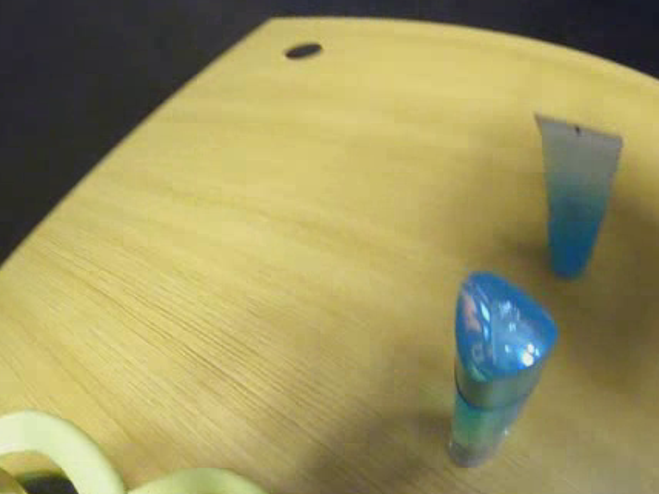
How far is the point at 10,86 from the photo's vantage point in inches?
16.50

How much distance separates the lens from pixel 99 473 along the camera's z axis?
3.67 inches

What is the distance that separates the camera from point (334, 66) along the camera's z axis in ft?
1.47

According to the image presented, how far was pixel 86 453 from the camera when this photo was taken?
0.317ft

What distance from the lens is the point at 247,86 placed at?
48.8 centimetres

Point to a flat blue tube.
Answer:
[573, 196]

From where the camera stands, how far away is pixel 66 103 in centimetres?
47.9

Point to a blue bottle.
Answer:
(488, 370)
